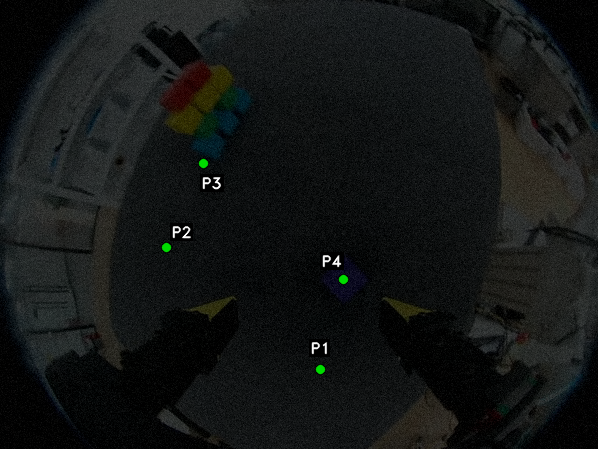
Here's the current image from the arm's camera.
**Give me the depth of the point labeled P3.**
The point labeled P3 is at a depth of 10.0 inches.

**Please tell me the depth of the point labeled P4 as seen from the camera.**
The distance between the camera and the point labeled P4 comes out to 6.4 inches.

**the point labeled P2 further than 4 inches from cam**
Yes.

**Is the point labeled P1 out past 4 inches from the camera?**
Yes.

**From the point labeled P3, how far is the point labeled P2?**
A string stretched from the point labeled P3 to the point labeled P2 would measure 5.6 inches.

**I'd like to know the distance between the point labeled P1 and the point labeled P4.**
The Euclidean distance from the point labeled P1 to the point labeled P4 measures 4.8 inches.

